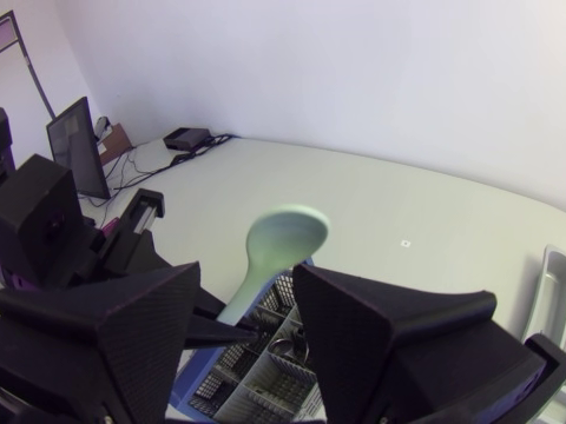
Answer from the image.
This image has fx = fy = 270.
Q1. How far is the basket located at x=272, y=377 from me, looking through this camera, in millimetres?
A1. 320 millimetres

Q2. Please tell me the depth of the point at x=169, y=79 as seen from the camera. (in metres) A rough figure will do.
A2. 1.09 metres

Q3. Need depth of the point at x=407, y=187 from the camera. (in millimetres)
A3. 602 millimetres

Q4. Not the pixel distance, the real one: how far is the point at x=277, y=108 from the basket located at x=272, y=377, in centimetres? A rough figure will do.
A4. 77 centimetres

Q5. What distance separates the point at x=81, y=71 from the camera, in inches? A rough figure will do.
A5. 69 inches

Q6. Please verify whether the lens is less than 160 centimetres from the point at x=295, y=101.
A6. yes

